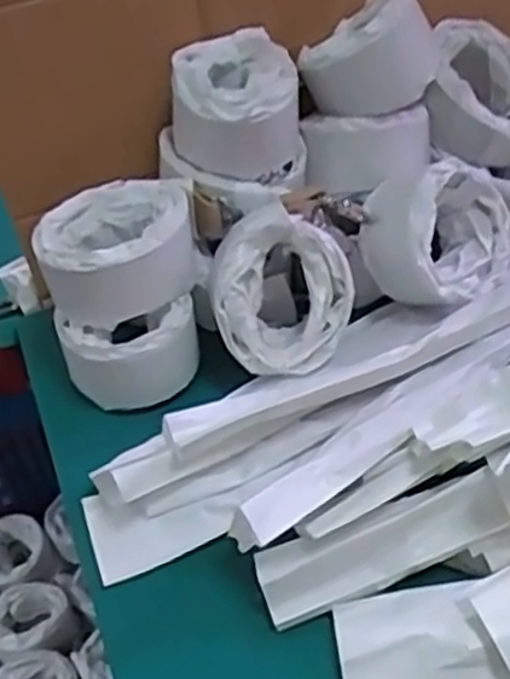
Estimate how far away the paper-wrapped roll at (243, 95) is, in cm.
54.9
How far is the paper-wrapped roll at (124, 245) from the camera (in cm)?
53.3
